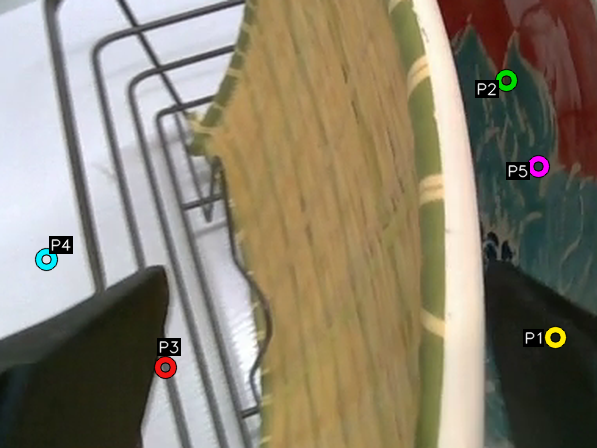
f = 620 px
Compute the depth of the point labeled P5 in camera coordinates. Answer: approximately 17.1 centimetres
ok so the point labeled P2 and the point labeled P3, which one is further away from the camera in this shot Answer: the point labeled P3
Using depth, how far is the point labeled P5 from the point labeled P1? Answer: approximately 8.4 centimetres
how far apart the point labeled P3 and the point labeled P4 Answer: approximately 9.3 centimetres
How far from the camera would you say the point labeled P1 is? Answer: approximately 10.0 centimetres
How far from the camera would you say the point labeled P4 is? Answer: approximately 34.3 centimetres
